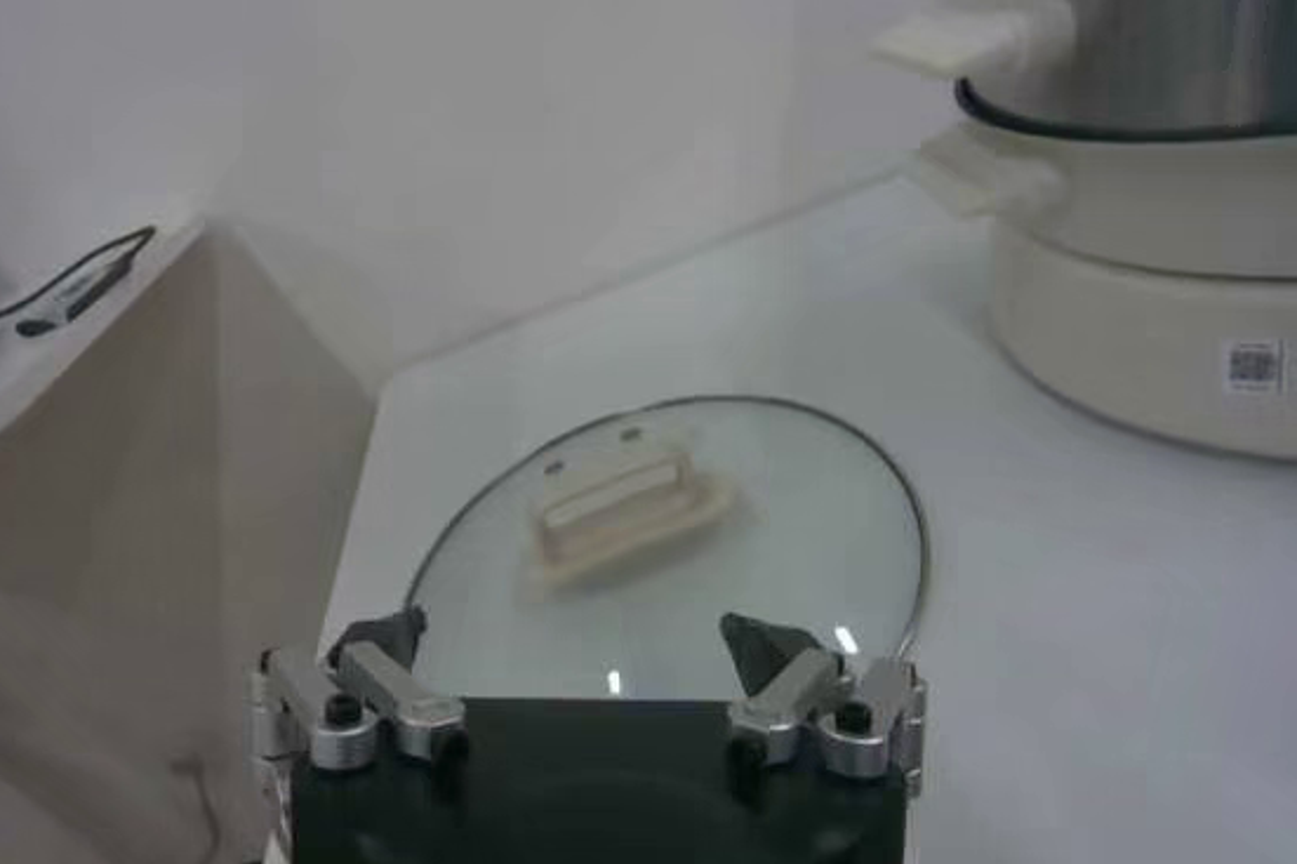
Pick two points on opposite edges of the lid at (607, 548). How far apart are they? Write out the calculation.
Real size ≈ 28.0 cm
Opposite edges: (434, 548), (926, 548)
Size in pixels = 926 − 434 = 492 px
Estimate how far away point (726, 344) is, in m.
0.56
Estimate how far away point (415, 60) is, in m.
0.61
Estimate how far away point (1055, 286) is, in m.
0.35
